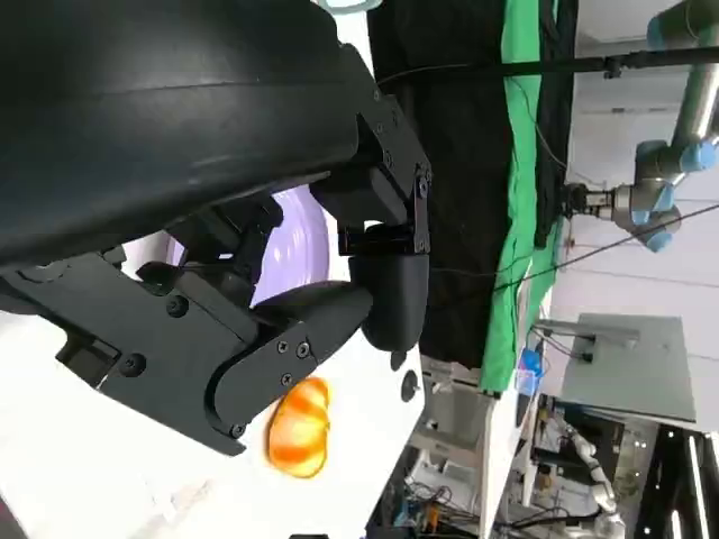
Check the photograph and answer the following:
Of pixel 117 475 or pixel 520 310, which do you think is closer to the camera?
pixel 117 475

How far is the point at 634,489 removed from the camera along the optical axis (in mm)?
4929

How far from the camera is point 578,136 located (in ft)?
5.899

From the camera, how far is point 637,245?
1872mm

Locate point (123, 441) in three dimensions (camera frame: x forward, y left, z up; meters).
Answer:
(0.299, 0.166, -0.117)

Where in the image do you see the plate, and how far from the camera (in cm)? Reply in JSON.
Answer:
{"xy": [293, 241], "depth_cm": 44.1}

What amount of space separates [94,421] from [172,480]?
9.0cm

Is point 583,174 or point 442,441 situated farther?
point 583,174

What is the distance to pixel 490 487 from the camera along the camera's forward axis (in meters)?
1.267

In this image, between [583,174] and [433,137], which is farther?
[583,174]

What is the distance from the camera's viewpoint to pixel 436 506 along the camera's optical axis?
246.1 cm

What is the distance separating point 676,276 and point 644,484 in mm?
4265

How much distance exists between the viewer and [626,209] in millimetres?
1188

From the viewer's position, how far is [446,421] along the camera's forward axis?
2.921 m

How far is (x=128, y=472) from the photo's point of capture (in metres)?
0.304

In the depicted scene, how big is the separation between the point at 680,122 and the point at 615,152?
2.501 feet

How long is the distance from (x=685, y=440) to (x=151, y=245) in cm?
581.4

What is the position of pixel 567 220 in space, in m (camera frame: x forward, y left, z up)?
(1.593, -0.731, 0.184)
